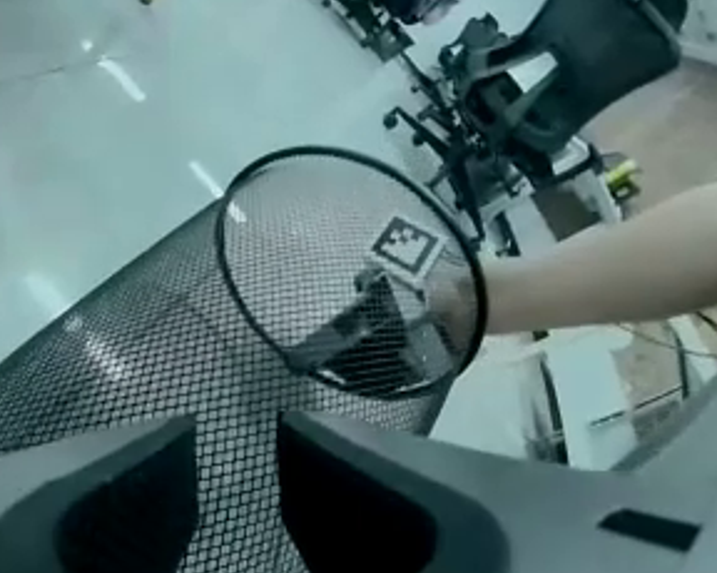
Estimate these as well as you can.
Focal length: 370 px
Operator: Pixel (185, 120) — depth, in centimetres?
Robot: It's roughly 46.9 cm from the lens.
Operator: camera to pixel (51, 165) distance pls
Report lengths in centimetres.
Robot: It's about 26.6 cm away.
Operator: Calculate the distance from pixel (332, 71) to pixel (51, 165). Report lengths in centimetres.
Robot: Approximately 129.6 cm.
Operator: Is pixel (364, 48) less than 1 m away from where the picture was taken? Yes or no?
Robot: No.
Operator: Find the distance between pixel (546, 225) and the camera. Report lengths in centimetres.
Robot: The depth is 294.3 cm.
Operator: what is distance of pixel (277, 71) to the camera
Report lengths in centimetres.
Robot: I'd estimate 85.7 cm.
